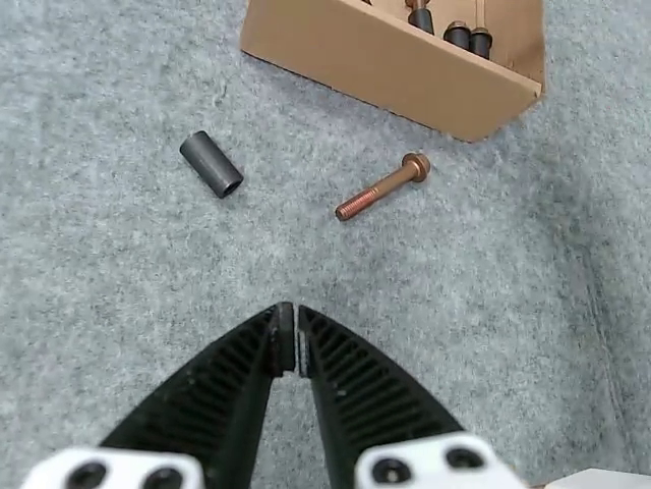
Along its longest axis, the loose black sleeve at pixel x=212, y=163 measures 4 cm.
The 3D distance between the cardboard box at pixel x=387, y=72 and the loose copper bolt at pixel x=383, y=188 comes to 7 cm.
